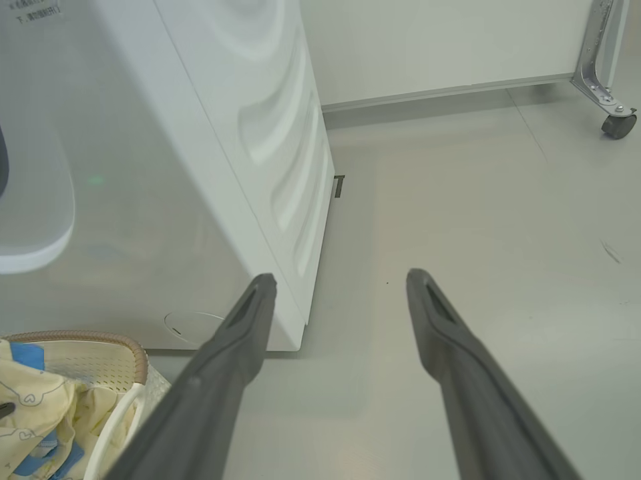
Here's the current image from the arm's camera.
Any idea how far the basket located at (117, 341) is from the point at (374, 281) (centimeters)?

35.0

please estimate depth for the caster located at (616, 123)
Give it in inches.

24.7

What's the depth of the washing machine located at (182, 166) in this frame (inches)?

9.1

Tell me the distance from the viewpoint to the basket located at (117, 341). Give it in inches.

15.3

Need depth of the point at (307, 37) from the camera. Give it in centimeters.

71.9

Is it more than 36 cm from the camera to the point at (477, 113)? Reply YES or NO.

YES

